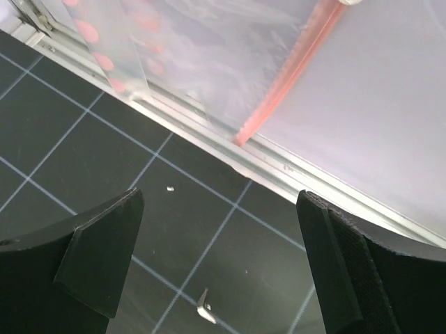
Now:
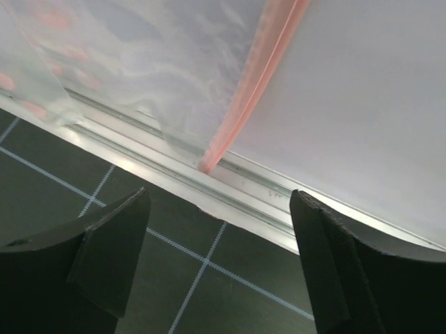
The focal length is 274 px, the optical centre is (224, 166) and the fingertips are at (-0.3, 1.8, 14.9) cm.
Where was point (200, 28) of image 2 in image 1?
[253, 43]
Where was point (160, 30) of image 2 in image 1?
[226, 40]
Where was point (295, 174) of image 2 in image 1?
[305, 154]
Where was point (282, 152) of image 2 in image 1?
[297, 137]
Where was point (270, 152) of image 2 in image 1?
[288, 136]
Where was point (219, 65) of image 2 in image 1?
[263, 67]
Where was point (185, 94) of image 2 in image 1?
[229, 86]
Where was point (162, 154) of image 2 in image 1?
[206, 129]
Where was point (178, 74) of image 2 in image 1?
[228, 71]
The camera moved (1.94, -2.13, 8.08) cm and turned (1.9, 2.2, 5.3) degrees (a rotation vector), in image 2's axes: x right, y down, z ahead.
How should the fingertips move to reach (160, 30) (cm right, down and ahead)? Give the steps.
Same point in image 1: (226, 40)
Lens distortion: small
Corrected for the turn = (226, 40) rotated by (-1.9, -2.2, -5.3) degrees = (204, 52)
Parallax in x = 204 - 160 = 44 px
Pixels from centre = 204 - 224 = -20 px
Depth = (focal length × move right - pixels from centre × move ahead) / parallax = (274 × 1.94 - (-20) × 8.08) / 44 = (531.56 - (-161.6)) / 44 = 693.16 / 44 = 15.8 cm
Right of the camera ≈ -3.7 cm
Down from the camera ≈ -8.0 cm
Offset = (right, down, depth) - fingertips = (-3.7, -8.0, 15.8) - (-0.3, 1.8, 14.9) = (-3.4, -9.8, 0.9) cm
If I closed now, would that point be between the fingertips? no
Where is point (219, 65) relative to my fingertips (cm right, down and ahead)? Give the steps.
Same point in image 1: (263, 67)
Lens distortion: small
Corrected for the turn = (263, 67) rotated by (-1.9, -2.2, -5.3) degrees = (243, 75)
Parallax in x = 243 - 219 = 24 px
Pixels from centre = 243 - 224 = 19 px
Depth = (focal length × move right - pixels from centre × move ahead) / parallax = (274 × 1.94 - 19 × 8.08) / 24 = (531.56 - 153.52) / 24 = 378.04 / 24 = 15.8 cm
Right of the camera = (x - centre x) × depth / focal length = (219 - 224) × 15.8 / 274 = -0.3 cm
Down from the camera = (y - centre y) × depth / focal length = (65 - 166) × 15.8 / 274 = -5.8 cm
Offset = (right, down, depth) - fingertips = (-0.3, -5.8, 15.8) - (-0.3, 1.8, 14.9) = (0.0, -7.6, 0.9) cm
If I closed now, would that point be between the fingertips? no
